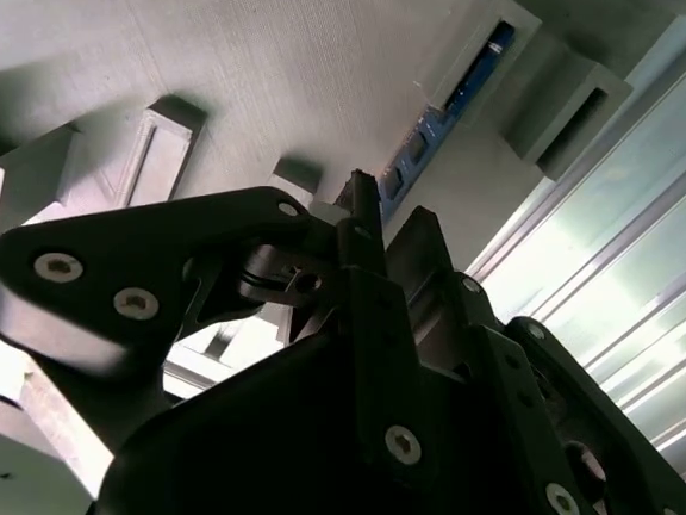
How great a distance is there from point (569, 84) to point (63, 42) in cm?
16.5

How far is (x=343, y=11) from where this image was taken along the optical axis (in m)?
0.149

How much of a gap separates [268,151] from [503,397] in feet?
0.410

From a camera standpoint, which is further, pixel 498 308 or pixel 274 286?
pixel 498 308

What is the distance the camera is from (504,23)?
129 mm

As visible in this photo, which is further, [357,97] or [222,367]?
[222,367]

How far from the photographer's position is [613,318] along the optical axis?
0.716 feet

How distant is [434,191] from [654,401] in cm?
17.8

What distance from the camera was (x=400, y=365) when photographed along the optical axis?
82 millimetres

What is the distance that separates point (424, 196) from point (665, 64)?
94mm

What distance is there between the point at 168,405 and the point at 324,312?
0.133 feet

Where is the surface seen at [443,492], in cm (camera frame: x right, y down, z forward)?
(1.5, 3.5, 6.9)

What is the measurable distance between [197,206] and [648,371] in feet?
0.786

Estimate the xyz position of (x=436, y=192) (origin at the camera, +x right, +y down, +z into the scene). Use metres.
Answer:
(0.036, -0.025, 0.181)

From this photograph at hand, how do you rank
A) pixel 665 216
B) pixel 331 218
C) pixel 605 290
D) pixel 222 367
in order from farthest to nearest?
pixel 222 367 > pixel 605 290 > pixel 665 216 > pixel 331 218

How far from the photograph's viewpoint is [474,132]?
0.551ft

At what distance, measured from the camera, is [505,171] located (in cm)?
17.5

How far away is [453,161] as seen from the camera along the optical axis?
174 mm

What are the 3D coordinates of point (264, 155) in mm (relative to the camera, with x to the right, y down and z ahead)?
(-29, -38, 176)

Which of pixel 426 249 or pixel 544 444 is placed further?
pixel 426 249

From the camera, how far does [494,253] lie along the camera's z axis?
20.2 cm

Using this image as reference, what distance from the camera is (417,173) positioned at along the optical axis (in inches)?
5.80

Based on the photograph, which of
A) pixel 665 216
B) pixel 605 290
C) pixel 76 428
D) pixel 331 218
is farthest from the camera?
pixel 605 290
